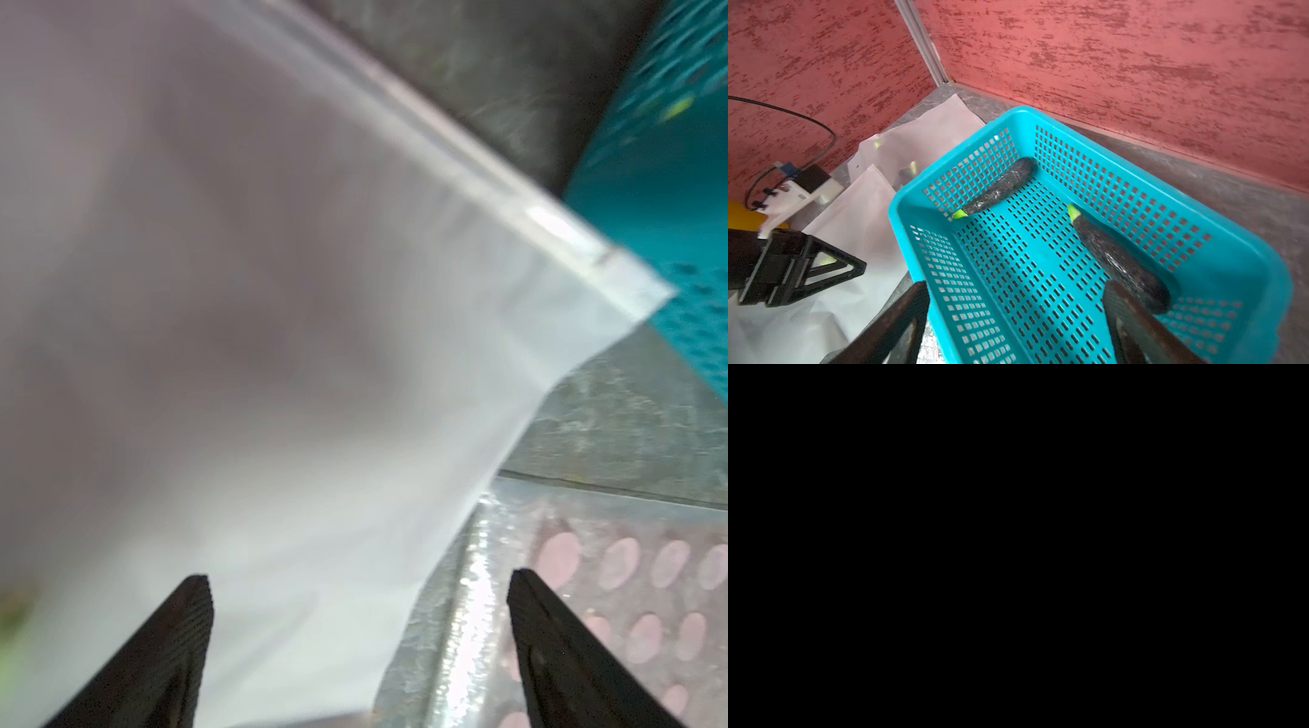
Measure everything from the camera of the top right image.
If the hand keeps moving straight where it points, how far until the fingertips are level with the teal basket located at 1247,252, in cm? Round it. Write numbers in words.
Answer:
Seven centimetres
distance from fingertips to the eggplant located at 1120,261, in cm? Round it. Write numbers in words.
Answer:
Twenty centimetres
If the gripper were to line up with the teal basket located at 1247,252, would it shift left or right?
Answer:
Right
